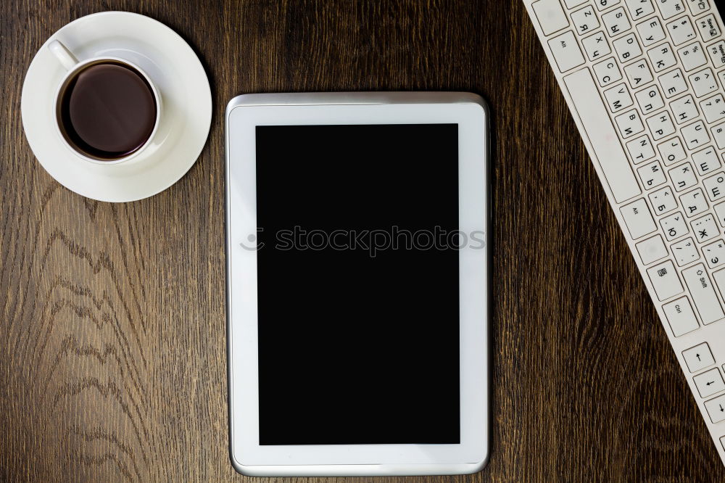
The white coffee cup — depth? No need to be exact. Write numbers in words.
three hundred seventy-one millimetres

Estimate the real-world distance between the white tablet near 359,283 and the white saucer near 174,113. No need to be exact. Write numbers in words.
one hundred sixty-eight millimetres

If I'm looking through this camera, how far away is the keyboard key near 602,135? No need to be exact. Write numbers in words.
four hundred four millimetres

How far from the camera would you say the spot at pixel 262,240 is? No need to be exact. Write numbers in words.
four hundred three millimetres

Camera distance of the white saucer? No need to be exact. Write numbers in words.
three hundred ninety-seven millimetres

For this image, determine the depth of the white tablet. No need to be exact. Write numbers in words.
four hundred five millimetres

